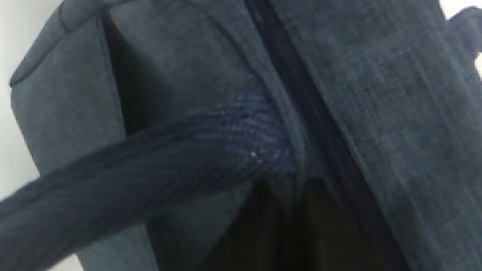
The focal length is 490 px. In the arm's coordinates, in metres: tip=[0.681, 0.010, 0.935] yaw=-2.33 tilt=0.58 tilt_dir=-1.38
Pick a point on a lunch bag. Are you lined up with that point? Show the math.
Lunch bag: pixel (360, 42)
Going straight down, the gripper lands at: (180, 168)
Error right in the picture ≈ 0.017 m
Error up in the picture ≈ 0.043 m
Picture right, in the arm's axes = (cos(yaw), sin(yaw)) = (cos(-2.33), sin(-2.33)) = (-0.688, -0.725)
Picture up, in the arm's axes = (-sin(yaw), cos(yaw)) = (0.725, -0.688)
Move = error right * picture right + error up * picture up = 0.017 * (-0.688, -0.725) + 0.043 * (0.725, -0.688) = (0.019, -0.042) m
Target = tip + move = (0.681, 0.010) + (0.019, -0.042) = (0.700, -0.032) m
Distance to move = sqrt(0.019^2 + (-0.042)^2) = 0.046 m
Lined up (within 0.02 m)? 0.046 >= 0.02, so no
